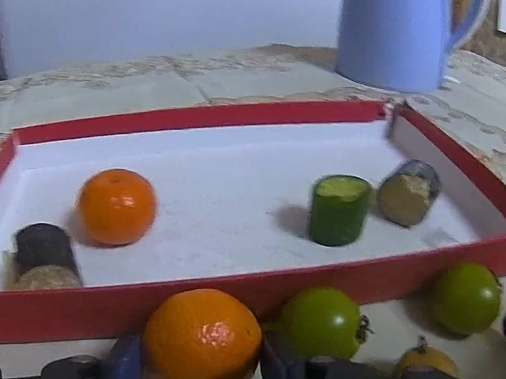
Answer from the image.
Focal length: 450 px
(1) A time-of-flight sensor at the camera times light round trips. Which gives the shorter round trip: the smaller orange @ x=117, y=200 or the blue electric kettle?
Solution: the smaller orange
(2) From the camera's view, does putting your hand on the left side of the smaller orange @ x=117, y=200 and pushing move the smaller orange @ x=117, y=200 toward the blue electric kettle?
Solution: yes
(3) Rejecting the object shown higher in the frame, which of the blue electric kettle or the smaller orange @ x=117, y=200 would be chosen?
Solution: the smaller orange
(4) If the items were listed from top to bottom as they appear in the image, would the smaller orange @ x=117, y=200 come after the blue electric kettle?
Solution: yes
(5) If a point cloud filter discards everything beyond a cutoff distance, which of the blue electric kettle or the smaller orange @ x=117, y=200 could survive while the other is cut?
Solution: the smaller orange
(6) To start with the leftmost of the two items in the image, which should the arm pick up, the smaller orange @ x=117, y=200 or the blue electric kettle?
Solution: the smaller orange
